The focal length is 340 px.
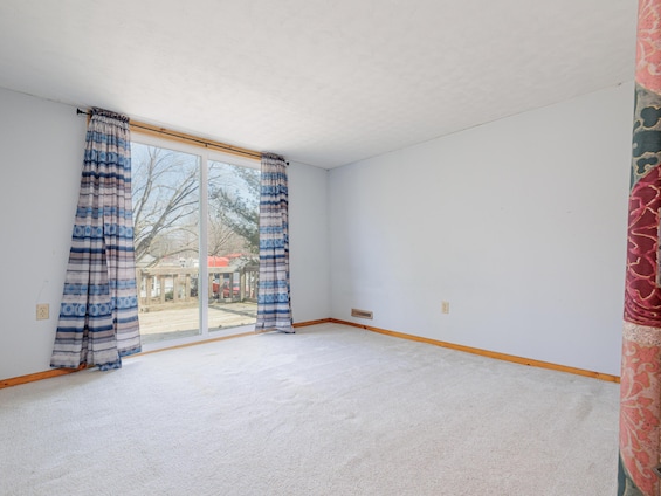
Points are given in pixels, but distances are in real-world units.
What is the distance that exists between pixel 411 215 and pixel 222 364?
246cm

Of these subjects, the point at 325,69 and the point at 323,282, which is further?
the point at 323,282

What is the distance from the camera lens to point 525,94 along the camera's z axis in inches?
104

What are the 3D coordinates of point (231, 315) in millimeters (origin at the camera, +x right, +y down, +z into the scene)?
(-1171, 792, 4014)

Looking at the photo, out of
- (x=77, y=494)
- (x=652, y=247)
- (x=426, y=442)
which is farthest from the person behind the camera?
(x=426, y=442)

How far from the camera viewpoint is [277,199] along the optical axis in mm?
4128

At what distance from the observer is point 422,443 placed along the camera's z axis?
66.6 inches

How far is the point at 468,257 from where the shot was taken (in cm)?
334

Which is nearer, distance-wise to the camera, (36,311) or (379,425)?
(379,425)

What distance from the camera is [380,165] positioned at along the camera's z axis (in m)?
4.18

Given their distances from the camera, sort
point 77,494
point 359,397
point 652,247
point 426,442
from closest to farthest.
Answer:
point 652,247 < point 77,494 < point 426,442 < point 359,397

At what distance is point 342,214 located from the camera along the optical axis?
4644mm

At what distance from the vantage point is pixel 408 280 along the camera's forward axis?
12.6 feet

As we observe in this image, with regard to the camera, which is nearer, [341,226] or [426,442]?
[426,442]

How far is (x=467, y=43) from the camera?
6.69 ft

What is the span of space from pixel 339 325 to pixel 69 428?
10.00ft

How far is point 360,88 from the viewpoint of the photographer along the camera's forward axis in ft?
8.42

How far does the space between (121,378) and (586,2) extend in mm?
3784

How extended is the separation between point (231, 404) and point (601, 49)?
10.5ft

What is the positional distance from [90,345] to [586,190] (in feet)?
13.6

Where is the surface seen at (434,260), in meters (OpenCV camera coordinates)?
(1.11, 0.13, 3.60)

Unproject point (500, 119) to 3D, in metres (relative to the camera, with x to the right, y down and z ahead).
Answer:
(1.56, -1.18, 3.12)

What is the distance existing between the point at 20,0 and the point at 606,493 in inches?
136
